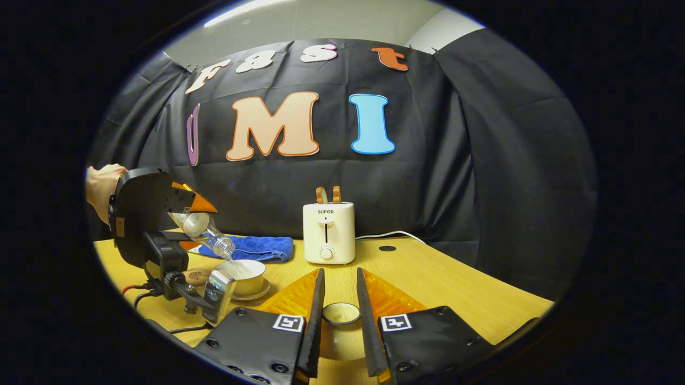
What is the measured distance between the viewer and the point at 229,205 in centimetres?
59.4

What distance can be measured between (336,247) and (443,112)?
2.455 ft

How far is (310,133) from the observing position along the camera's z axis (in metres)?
0.58

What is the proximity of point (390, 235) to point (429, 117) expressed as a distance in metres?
0.58

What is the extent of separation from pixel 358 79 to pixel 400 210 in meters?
0.67

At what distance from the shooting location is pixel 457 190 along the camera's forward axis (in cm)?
56.4

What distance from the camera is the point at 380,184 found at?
1.962 feet

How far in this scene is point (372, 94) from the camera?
1.936 ft

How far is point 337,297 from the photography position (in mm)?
242

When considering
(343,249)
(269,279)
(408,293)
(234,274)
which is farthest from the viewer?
(343,249)

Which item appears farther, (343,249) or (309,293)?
(343,249)

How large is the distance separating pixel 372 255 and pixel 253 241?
1.178 feet

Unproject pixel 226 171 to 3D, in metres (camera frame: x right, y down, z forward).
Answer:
(-0.466, -0.114, 0.562)

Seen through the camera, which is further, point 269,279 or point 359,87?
point 359,87

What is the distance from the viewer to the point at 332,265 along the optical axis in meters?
0.39

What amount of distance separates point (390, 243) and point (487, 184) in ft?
1.50

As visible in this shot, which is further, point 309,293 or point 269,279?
point 269,279

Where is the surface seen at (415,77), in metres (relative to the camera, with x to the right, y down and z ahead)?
(0.364, -0.677, 0.594)

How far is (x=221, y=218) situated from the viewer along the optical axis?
1.987 ft

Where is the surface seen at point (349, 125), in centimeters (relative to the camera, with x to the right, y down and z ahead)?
(2.6, -30.7, 59.1)

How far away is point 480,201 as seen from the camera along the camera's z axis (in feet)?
1.67

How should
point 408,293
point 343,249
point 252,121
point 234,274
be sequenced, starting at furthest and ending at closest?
point 252,121 → point 343,249 → point 408,293 → point 234,274

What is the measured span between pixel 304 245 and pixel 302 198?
9.58 inches
